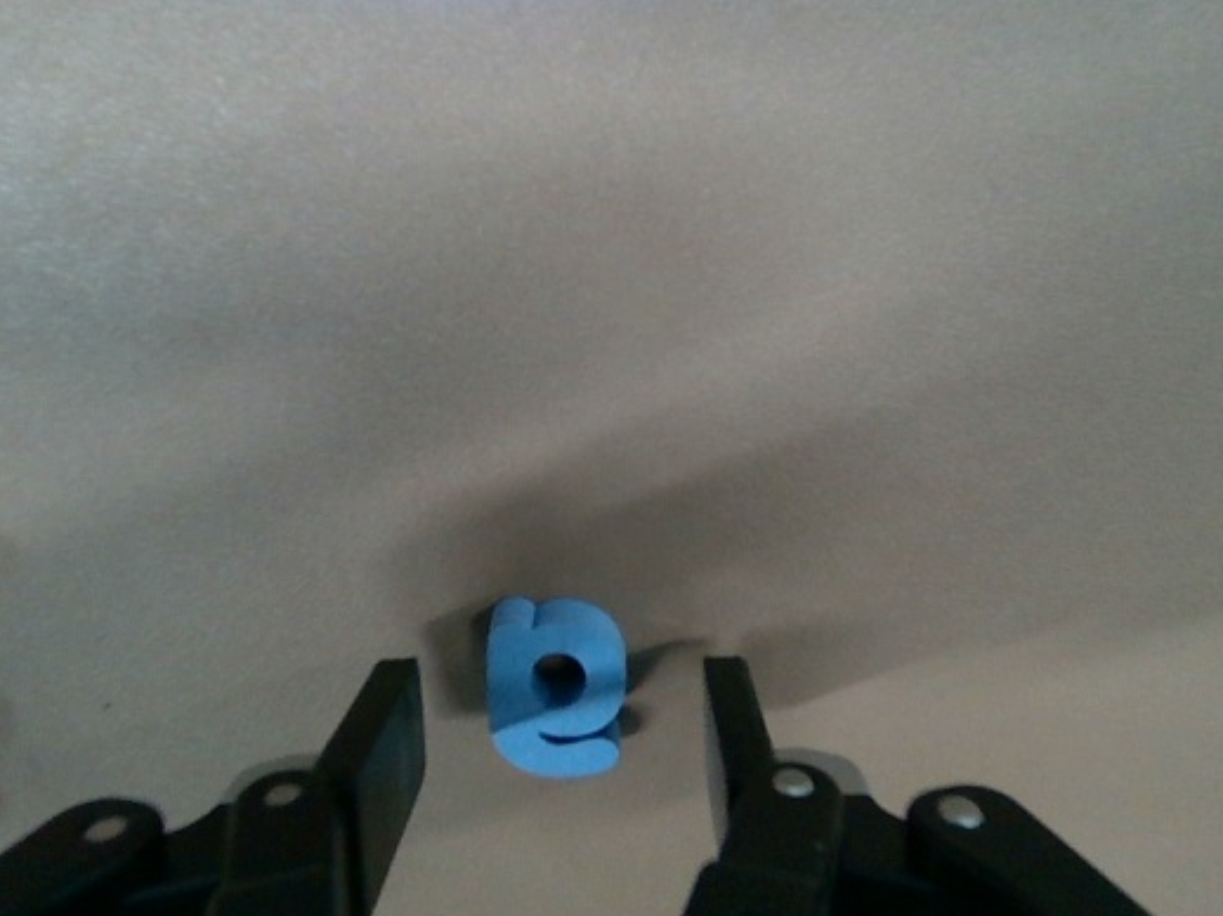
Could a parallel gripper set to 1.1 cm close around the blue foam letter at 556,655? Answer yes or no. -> No.
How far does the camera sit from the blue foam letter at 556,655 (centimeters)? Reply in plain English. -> Looking through the camera, the blue foam letter at 556,655 is about 15.9 cm away.
